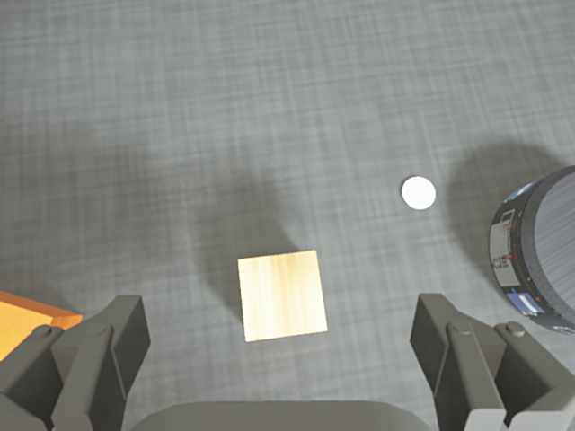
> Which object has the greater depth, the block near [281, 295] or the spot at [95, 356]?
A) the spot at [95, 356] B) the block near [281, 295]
B
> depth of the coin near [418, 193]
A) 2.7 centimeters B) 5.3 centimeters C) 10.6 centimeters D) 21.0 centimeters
D
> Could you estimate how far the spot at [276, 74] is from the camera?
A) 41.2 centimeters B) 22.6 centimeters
B
